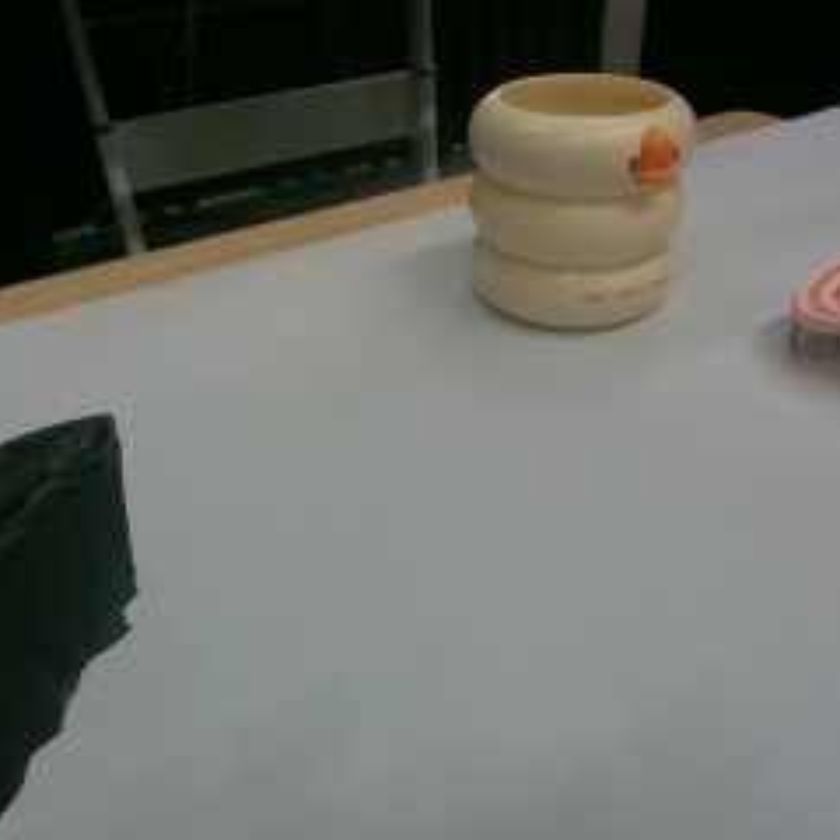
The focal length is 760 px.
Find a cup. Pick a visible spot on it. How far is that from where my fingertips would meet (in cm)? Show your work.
Where the fingertips would meet: pixel (495, 471), depth ≈ 11.4 cm
Cup: pixel (582, 138), depth ≈ 31.4 cm
Ahead = object depth - fingertip depth = 31.4 - 11.4 = 20.0 cm
Right of the fingertips ≈ 5.3 cm
Down from the fingertips ≈ -12.5 cm
Straight-line distance = √(ahead² + right² + down²) = √(20.0² + 5.3² + (-12.5)²) = 24.2 cm
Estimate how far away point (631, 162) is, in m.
0.315
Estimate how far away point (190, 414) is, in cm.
32.5
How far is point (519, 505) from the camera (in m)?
0.273
